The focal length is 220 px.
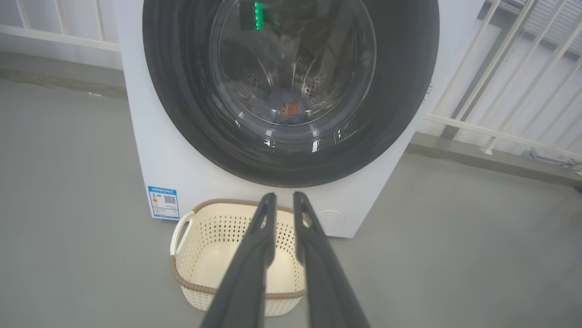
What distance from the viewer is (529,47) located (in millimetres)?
1129

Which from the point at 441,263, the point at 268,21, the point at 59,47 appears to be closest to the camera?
the point at 268,21

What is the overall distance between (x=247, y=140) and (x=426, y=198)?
0.870m

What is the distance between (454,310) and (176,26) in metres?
0.848

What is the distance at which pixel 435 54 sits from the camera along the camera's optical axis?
34.6 cm

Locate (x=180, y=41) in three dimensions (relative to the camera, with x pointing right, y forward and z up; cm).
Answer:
(-17.1, 33.5, 18.4)

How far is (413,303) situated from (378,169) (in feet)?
1.140

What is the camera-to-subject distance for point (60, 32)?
3.016 feet

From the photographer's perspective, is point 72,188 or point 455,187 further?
point 455,187

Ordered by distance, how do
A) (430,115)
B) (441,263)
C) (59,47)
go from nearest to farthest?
1. (441,263)
2. (59,47)
3. (430,115)

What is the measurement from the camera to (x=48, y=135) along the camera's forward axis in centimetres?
73.7

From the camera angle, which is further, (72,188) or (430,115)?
(430,115)

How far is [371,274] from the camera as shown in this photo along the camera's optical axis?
580 mm

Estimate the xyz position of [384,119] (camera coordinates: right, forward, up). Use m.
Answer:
(0.171, 0.402, 0.074)

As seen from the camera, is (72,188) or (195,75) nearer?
(195,75)

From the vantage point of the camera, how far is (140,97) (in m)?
0.390

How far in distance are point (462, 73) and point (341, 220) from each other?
49.37 inches

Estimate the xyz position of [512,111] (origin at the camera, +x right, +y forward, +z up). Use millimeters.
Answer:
(1377, 1310, 304)

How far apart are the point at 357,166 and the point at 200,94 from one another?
324mm

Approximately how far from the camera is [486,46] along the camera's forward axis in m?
1.162

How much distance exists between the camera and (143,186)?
654mm

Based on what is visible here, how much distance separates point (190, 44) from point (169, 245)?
0.455 metres

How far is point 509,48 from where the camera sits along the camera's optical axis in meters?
1.145
